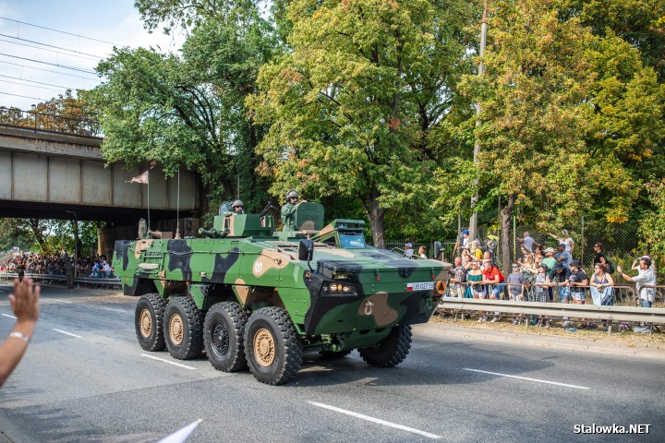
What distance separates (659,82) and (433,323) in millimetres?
20697

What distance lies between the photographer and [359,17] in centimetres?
2289

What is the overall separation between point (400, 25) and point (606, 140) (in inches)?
384

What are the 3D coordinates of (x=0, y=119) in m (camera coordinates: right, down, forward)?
(-14.79, -4.54, 28.42)

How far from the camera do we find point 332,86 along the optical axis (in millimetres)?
23688

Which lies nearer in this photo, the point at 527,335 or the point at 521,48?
the point at 527,335

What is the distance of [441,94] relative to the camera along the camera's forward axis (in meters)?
28.7

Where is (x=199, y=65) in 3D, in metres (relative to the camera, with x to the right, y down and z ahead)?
(-6.03, -7.12, 29.05)

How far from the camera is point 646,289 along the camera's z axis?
12953 millimetres

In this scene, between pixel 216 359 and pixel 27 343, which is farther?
pixel 216 359

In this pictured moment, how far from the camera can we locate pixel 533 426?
655 cm

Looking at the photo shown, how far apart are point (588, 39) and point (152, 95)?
18699 mm

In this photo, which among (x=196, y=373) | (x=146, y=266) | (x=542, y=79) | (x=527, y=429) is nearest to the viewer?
(x=527, y=429)

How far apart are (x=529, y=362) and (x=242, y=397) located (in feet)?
16.5

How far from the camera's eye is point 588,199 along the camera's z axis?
18.2 m

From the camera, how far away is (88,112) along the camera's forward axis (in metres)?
42.5

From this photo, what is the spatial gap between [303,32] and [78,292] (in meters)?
15.8

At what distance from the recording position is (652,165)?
86.7 feet

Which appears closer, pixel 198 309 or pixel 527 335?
pixel 198 309

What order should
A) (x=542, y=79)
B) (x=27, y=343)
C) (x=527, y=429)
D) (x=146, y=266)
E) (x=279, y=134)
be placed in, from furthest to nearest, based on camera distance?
(x=279, y=134) > (x=542, y=79) > (x=146, y=266) > (x=527, y=429) > (x=27, y=343)

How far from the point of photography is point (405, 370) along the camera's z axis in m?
9.69

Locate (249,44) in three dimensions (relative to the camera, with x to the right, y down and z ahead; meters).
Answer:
(-3.79, -8.11, 29.28)

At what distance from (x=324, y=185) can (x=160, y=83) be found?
10.7m
